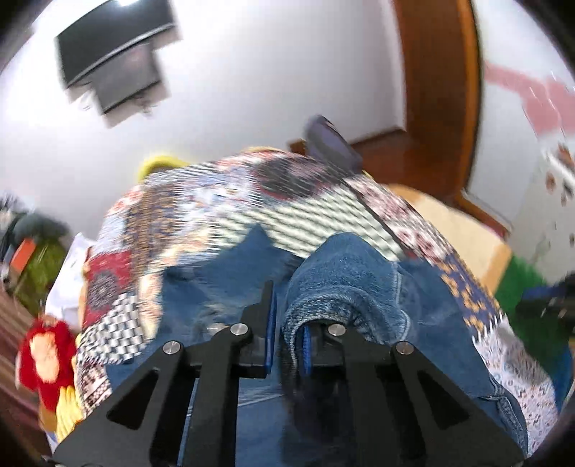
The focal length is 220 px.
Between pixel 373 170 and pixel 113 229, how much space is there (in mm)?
1571

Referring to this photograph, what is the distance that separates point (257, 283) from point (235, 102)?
4.313ft

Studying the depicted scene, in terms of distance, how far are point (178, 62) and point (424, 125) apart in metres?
1.98

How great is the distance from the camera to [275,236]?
14.35 inches

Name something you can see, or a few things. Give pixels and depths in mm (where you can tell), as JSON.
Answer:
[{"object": "denim jacket", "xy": [341, 280]}, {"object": "patchwork bedspread", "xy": [230, 200], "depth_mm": 443}]

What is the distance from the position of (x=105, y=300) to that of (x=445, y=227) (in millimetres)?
715

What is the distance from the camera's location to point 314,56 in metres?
1.20

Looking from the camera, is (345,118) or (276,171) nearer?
(276,171)

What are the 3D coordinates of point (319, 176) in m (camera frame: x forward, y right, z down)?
(0.484, 0.070, -0.124)

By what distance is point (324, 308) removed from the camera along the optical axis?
96mm

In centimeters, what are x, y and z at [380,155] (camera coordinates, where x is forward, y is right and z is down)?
(163.9, 76.0, -62.9)

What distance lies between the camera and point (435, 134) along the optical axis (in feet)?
4.85

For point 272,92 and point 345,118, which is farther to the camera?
point 345,118

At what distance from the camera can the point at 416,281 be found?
23.4 cm

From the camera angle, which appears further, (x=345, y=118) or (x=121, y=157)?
(x=345, y=118)

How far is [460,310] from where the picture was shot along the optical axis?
0.19m

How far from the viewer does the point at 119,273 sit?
1.380 ft

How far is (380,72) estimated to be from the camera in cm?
145.2
